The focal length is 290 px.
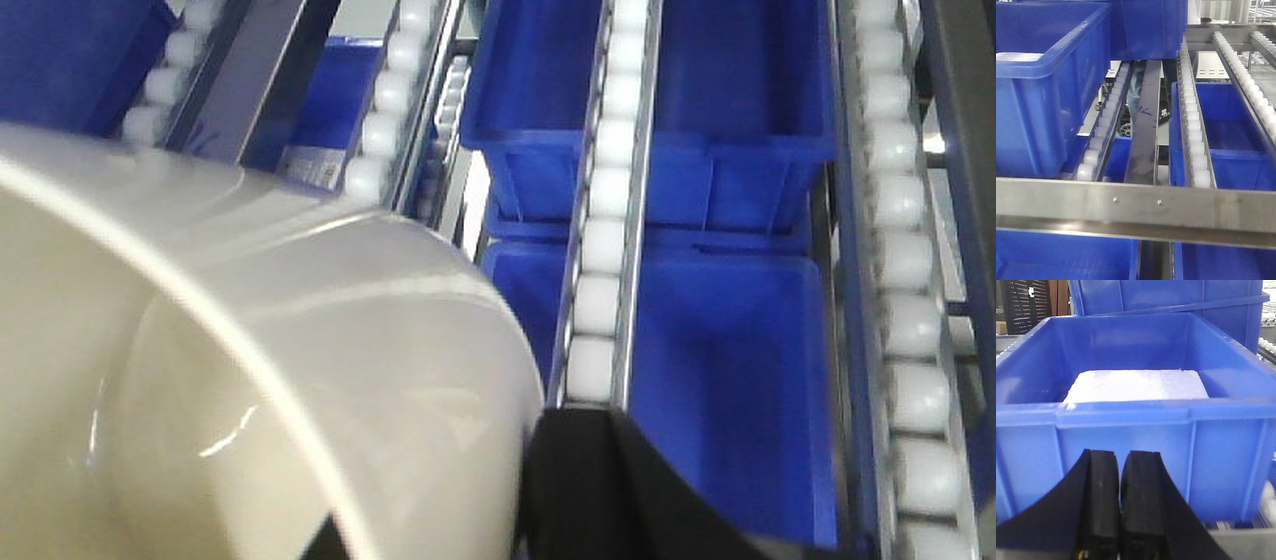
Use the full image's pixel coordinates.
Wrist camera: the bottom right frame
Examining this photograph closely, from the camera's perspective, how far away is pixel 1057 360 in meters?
0.661

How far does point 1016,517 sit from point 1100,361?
0.651 meters

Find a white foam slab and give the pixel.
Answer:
(1136, 384)

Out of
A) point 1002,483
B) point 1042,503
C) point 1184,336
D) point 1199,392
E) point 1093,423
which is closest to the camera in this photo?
point 1042,503

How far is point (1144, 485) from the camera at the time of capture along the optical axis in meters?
0.092

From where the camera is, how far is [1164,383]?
0.530m

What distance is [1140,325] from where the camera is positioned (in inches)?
26.18

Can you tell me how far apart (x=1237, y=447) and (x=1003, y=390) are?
28.0 centimetres

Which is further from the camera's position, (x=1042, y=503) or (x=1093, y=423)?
(x=1093, y=423)

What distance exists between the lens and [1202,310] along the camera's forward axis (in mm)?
668

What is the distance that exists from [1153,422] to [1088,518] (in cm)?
17.8

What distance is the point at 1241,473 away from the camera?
12.20 inches

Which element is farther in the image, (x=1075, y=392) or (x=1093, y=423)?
(x=1075, y=392)

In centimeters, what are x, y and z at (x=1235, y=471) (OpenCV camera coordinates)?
(10.1, 5.2, 30.8)

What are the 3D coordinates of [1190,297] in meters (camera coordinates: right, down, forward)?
(0.124, -0.280, 0.662)

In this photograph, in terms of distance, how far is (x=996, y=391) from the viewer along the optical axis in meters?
0.333

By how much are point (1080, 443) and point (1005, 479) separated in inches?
3.68

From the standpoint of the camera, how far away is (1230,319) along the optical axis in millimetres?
681

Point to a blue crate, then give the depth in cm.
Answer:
[1119,426], 25.5 cm
